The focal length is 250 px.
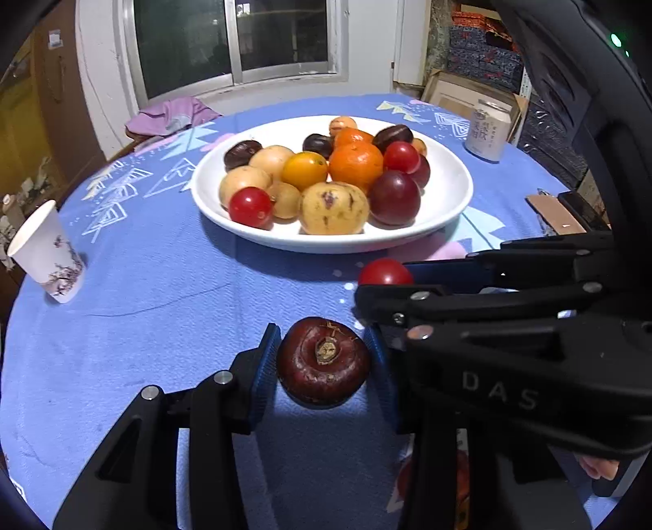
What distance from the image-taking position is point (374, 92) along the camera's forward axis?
1.191 m

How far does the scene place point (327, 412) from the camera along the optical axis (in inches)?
4.25

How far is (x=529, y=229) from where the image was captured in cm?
19.1

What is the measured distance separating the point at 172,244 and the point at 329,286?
141mm

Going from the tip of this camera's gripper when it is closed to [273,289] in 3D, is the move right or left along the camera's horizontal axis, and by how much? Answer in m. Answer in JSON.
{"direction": "left", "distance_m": 0.031}

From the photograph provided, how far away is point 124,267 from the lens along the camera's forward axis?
0.568 feet

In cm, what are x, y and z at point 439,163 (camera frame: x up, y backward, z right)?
(11.1, -22.7, 12.3)

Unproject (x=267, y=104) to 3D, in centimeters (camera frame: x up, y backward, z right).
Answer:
(85.3, -107.9, -28.7)

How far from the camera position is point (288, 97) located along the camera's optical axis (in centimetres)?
108.4

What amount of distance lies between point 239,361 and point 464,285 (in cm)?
11.2

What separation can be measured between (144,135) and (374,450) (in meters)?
1.163

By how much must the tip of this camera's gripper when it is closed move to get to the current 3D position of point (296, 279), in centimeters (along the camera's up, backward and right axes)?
(2.8, -3.0, -1.7)

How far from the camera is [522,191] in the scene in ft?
0.796

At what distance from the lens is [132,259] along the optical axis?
179mm

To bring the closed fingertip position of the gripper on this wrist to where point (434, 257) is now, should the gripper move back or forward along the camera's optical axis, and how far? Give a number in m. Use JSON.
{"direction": "forward", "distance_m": 0.038}

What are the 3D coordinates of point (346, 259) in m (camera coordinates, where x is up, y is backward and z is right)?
(0.006, -0.170, 0.016)

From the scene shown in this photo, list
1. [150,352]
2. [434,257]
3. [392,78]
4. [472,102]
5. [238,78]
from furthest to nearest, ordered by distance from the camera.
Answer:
[392,78]
[238,78]
[472,102]
[434,257]
[150,352]

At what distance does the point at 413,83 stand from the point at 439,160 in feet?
4.753

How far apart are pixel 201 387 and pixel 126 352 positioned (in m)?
0.106

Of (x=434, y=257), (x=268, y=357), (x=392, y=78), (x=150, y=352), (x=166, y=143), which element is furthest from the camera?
(x=392, y=78)

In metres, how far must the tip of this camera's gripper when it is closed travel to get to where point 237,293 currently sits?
0.062

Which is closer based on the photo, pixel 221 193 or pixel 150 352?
pixel 150 352

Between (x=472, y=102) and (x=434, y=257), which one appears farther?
(x=472, y=102)

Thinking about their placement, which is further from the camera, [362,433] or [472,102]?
[472,102]

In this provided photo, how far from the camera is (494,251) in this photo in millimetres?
105

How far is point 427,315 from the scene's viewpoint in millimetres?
73

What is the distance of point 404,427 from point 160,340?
0.475 ft
